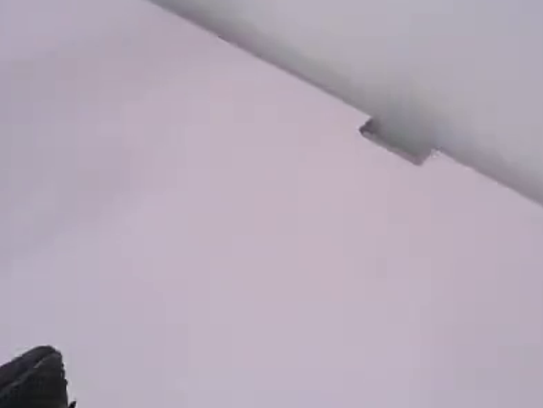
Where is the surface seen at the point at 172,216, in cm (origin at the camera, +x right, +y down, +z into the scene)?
(-7.1, 0.8, 40.1)

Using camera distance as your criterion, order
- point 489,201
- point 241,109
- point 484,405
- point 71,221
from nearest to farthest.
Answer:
1. point 484,405
2. point 71,221
3. point 489,201
4. point 241,109

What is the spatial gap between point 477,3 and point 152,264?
314 mm

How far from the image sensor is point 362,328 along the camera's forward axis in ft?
1.150

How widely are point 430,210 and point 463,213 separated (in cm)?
2.8

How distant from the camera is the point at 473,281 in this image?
1.257ft

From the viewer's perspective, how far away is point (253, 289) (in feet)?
1.194

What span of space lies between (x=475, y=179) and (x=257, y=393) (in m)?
0.267

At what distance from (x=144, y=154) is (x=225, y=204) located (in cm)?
8.3

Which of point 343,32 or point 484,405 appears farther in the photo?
point 343,32

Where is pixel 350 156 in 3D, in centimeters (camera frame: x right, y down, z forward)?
(6.8, -4.1, 46.3)

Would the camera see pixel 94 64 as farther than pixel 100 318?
Yes

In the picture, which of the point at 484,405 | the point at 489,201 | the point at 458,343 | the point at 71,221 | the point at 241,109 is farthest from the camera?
the point at 241,109

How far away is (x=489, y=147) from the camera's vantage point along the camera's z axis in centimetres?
47.1

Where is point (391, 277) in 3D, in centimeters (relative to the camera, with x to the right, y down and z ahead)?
(8.5, 5.1, 38.0)

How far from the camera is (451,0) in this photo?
1.377 ft

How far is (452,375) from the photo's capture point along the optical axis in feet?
1.091

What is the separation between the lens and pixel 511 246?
0.409 m

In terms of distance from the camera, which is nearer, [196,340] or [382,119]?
[196,340]

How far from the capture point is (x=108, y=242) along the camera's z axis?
38.0 cm

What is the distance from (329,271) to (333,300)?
2.3 centimetres

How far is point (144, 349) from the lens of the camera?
33.0 centimetres

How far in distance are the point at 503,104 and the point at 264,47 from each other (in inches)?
10.14
